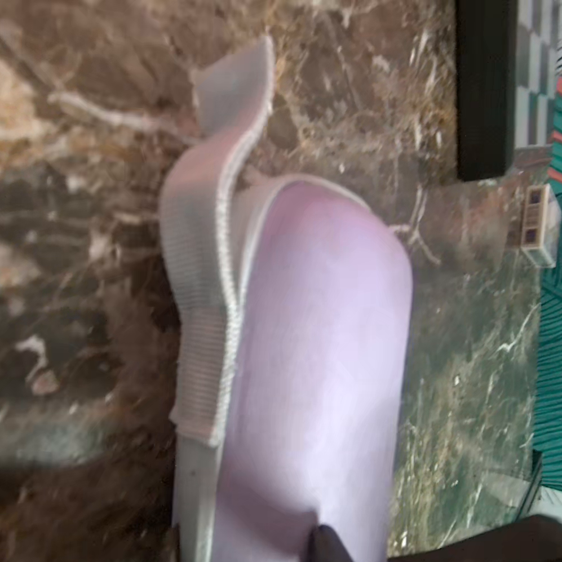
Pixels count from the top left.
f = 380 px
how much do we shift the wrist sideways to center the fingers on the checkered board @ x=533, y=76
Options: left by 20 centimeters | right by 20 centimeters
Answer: right by 20 centimeters
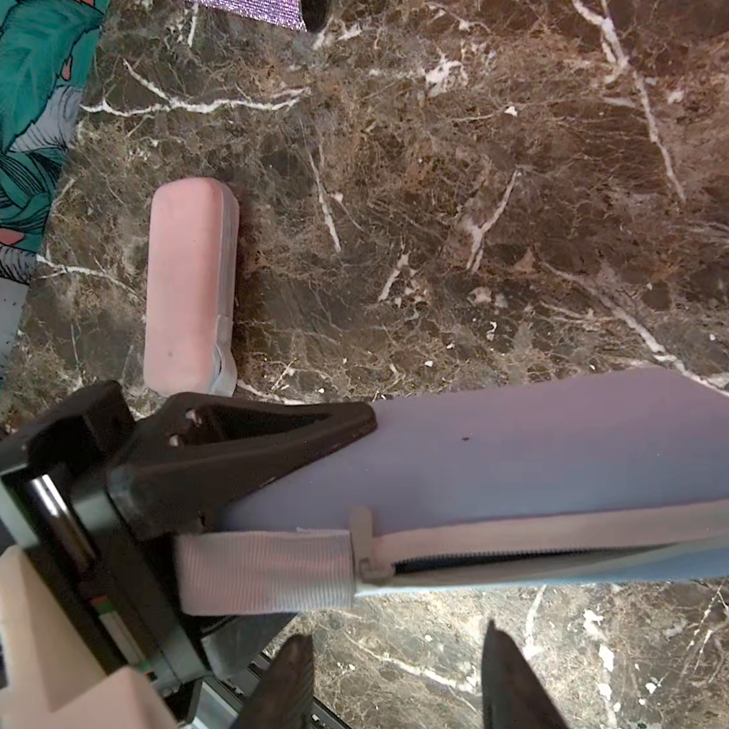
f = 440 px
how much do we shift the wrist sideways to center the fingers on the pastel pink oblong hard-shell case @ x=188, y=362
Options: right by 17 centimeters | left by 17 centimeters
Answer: left by 17 centimeters
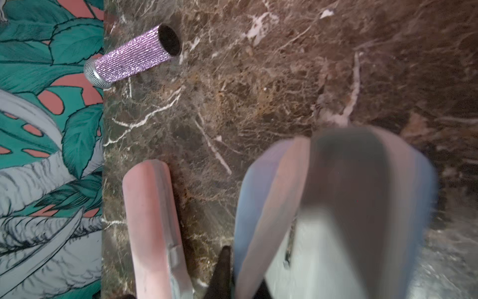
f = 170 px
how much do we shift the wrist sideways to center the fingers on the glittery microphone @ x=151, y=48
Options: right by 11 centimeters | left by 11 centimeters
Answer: left by 11 centimeters
